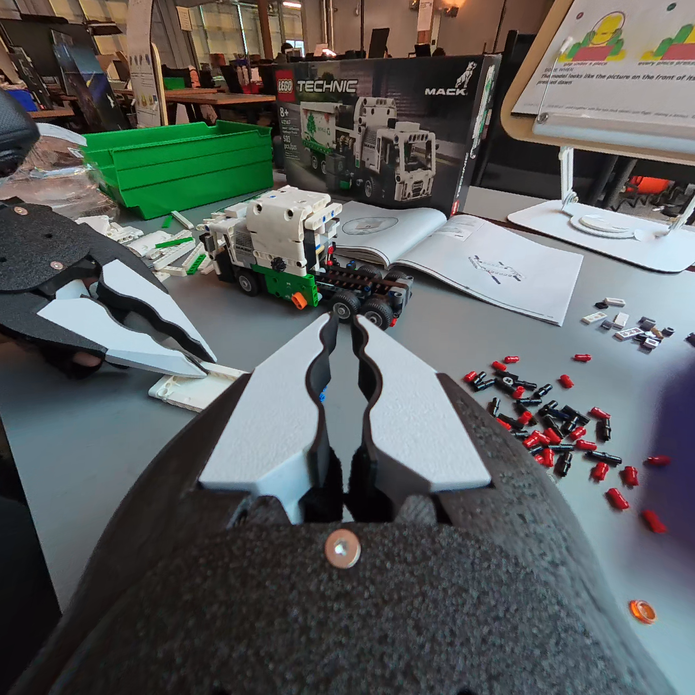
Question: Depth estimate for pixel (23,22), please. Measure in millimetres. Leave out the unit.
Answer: 3953

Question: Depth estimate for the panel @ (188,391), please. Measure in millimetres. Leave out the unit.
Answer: 224

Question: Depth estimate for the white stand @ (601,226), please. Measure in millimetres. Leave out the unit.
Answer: 417

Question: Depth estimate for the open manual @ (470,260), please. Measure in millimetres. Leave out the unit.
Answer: 353

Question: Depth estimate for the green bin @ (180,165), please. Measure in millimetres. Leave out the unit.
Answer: 484

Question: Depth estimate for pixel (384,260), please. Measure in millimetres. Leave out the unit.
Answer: 352

